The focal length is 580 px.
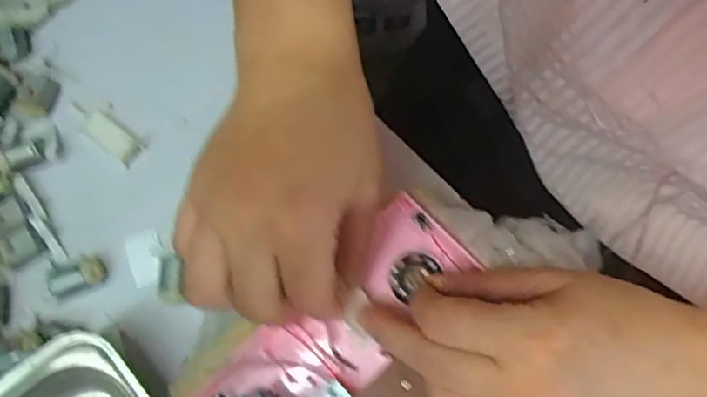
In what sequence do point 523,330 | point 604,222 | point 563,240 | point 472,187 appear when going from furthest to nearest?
point 472,187
point 604,222
point 563,240
point 523,330

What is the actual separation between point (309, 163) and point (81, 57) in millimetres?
232

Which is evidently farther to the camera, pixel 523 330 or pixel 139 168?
pixel 139 168

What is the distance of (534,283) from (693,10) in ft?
0.424

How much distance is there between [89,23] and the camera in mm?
386

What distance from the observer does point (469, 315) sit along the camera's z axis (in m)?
0.249

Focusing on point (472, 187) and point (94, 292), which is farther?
point (472, 187)

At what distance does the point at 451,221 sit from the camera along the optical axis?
1.021 ft

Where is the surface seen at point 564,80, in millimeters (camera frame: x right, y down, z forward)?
(103, -58, 283)

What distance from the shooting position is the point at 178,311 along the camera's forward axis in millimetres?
340

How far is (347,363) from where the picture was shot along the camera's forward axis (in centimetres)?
30.4

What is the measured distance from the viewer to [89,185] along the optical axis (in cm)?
36.0

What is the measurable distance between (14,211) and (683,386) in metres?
0.361

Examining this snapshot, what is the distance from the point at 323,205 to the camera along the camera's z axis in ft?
0.761

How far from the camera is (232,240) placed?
240 mm

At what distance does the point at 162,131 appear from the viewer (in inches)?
14.44

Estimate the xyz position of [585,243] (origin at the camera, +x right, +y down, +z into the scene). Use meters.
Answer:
(0.129, 0.025, 0.321)

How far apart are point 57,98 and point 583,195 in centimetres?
33.3

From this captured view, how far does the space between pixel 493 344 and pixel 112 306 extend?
224 mm

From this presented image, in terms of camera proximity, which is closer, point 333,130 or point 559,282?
point 333,130

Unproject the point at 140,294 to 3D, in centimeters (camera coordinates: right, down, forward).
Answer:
(-12.6, 5.7, 34.4)

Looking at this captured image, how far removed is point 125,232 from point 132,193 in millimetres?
25

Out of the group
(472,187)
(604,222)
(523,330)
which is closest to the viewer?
(523,330)
